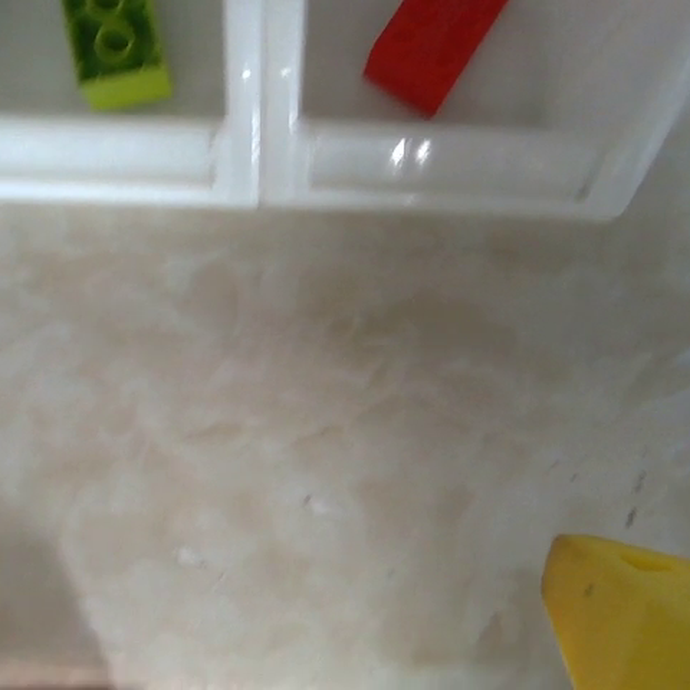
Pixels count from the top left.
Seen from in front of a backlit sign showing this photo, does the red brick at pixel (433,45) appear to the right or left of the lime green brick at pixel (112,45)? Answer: right
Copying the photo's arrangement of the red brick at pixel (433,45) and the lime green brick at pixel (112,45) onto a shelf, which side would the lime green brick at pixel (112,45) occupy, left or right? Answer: left
